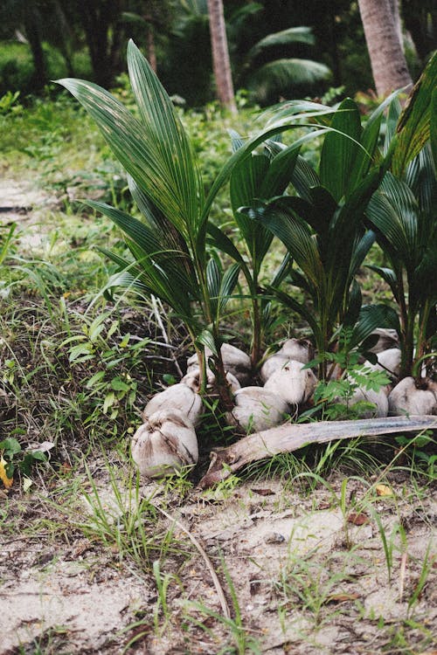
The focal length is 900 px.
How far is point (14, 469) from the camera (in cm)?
271.6
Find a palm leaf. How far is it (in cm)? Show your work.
Position in the image: (148, 146)
Opposite edges: (79, 79), (195, 224)
Span in the image = sqrt((195 - 79)^2 + (224 - 79)^2) = 186 px
True span: about 52.1 cm
Distance from the camera = focal length * true span / span in the image = 900 * 52.1 / 186 = 252.1 cm
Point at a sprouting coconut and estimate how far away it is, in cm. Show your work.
Position in the image: (164, 444)
Opposite edges: (140, 472), (189, 419)
Span in the image = sqrt((189 - 140)^2 + (472 - 419)^2) = 72 px
True span: about 21.1 cm
Distance from the camera = focal length * true span / span in the image = 900 * 21.1 / 72 = 263.8 cm
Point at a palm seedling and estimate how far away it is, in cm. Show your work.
Position in the image: (163, 207)
Opposite edges: (128, 44), (225, 401)
Span in the image = sqrt((225 - 128)^2 + (401 - 44)^2) = 370 px
True span: about 106.6 cm
Distance from the camera = focal length * true span / span in the image = 900 * 106.6 / 370 = 259.3 cm
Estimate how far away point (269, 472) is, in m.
2.622
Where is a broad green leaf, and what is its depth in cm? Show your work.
Position in the image: (166, 136)
Opposite edges: (131, 40), (196, 229)
Span in the image = sqrt((196 - 131)^2 + (229 - 40)^2) = 200 px
True span: about 56.5 cm
Distance from the camera = focal length * true span / span in the image = 900 * 56.5 / 200 = 254.2 cm
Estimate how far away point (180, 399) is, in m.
2.706
